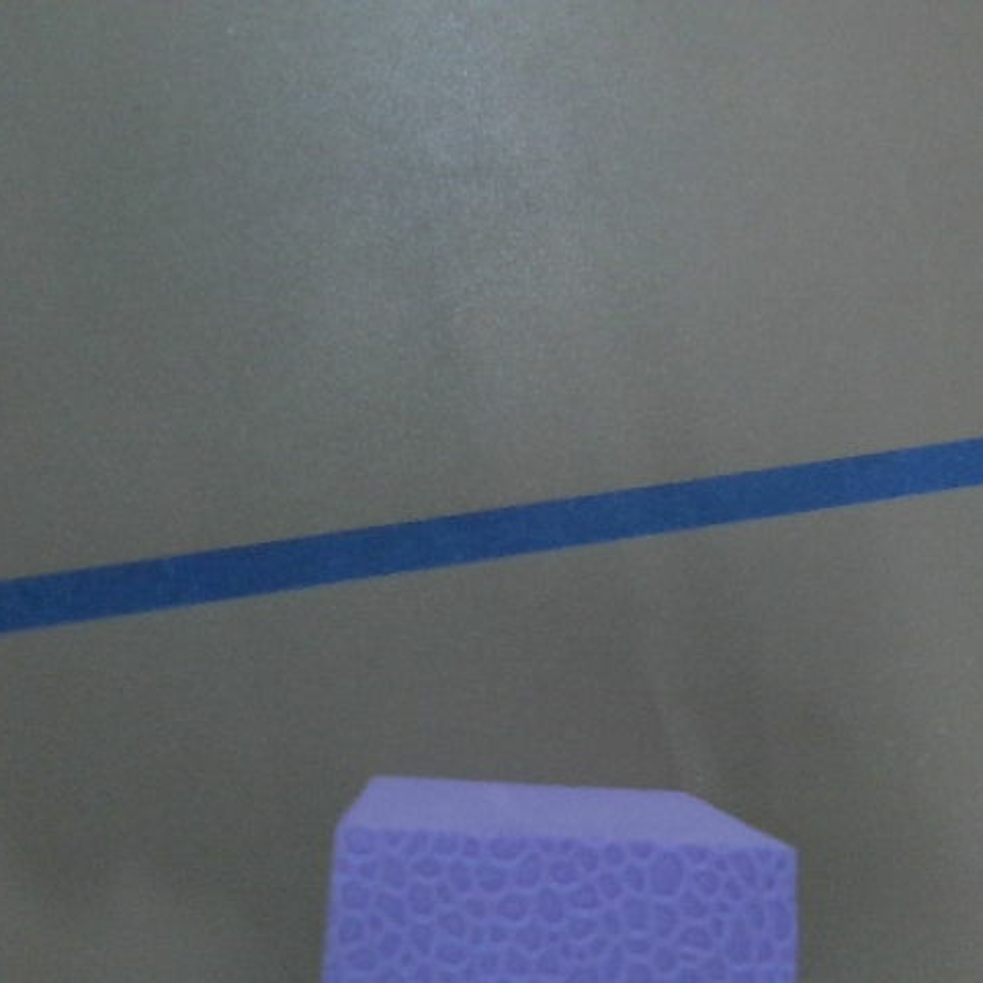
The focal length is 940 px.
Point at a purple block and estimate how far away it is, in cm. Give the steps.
Pixel: (484, 881)
Edge pixels: (332, 880), (793, 880)
Apparent size = 793 - 332 = 461 px
Physical size ≈ 6.0 cm
Distance from the camera = focal length · physical size / apparent size = 940 · 6.0 / 461 = 12.2 cm
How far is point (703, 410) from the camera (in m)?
0.196
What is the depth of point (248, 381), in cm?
18.9
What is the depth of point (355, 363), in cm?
19.1
